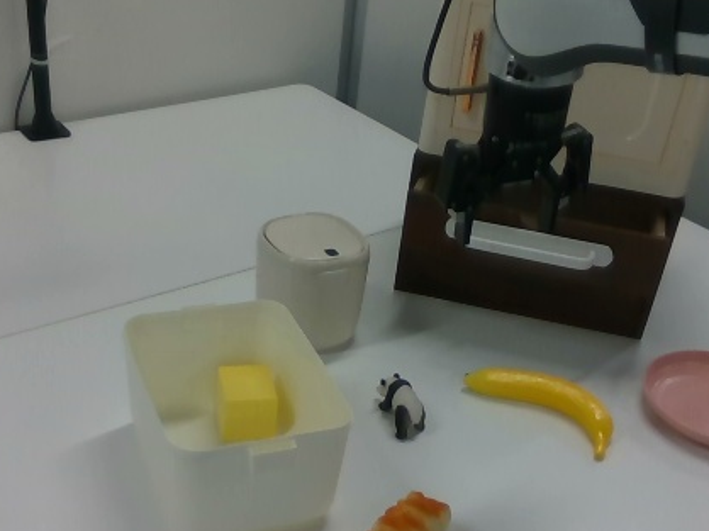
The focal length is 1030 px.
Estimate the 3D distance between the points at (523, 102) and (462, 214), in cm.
12.6
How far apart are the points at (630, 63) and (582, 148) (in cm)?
27.1
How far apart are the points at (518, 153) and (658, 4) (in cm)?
28.8
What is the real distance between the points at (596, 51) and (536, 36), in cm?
4.5
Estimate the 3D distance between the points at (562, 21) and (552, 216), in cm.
31.8
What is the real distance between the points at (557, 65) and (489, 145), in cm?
19.5
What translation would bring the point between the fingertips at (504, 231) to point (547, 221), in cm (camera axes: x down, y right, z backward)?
-1.1, 4.3, -0.6
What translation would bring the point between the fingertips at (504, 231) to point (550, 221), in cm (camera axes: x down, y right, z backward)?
-1.0, 4.5, 0.1
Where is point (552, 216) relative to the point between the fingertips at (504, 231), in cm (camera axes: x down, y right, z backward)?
-1.4, 4.6, 0.5
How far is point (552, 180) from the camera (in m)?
0.978
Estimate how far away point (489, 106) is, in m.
0.930
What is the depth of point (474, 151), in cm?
94.3
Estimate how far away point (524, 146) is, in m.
0.951
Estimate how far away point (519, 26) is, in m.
0.741
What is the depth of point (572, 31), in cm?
71.8
